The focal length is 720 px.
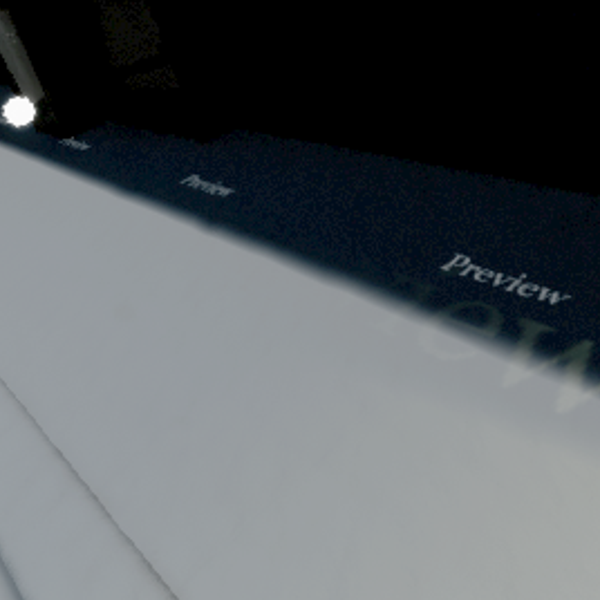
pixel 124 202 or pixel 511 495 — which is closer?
pixel 511 495

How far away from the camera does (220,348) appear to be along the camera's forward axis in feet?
11.8

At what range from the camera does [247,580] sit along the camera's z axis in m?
2.56

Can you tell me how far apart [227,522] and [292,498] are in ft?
0.81

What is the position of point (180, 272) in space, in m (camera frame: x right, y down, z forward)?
(-0.72, -0.20, 4.31)

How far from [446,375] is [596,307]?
697 mm

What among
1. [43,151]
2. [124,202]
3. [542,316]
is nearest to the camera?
[542,316]

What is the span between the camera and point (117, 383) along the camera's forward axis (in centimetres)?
358

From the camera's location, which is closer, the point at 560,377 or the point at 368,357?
the point at 560,377

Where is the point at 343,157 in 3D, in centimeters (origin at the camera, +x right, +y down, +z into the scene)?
(31, -103, 498)

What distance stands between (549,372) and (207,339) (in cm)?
162

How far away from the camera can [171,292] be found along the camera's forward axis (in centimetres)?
415

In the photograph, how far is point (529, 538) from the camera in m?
2.41

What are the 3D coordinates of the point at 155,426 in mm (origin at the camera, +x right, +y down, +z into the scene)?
(-634, 511, 3280)

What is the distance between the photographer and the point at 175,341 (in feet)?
12.3

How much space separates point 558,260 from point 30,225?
401 cm

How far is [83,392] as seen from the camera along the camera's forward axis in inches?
142

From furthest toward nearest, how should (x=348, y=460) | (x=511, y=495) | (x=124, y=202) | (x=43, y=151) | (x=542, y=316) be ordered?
(x=43, y=151), (x=124, y=202), (x=542, y=316), (x=348, y=460), (x=511, y=495)

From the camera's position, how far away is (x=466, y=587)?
2342 millimetres

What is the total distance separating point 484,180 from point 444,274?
915 mm

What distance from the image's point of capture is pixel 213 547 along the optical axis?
270 cm

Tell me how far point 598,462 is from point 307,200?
8.33 feet

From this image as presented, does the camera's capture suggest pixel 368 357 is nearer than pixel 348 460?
No
